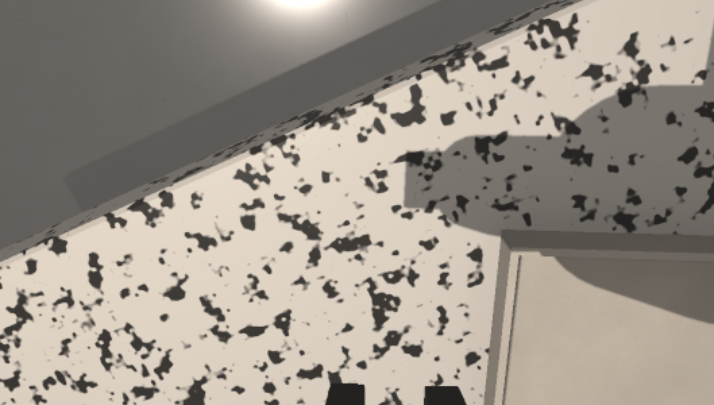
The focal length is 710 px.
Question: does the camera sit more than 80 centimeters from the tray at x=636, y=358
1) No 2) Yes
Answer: 1

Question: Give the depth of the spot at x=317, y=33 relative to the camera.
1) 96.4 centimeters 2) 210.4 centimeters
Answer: 1

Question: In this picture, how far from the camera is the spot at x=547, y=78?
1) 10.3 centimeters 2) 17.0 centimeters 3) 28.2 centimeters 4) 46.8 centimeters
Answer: 3

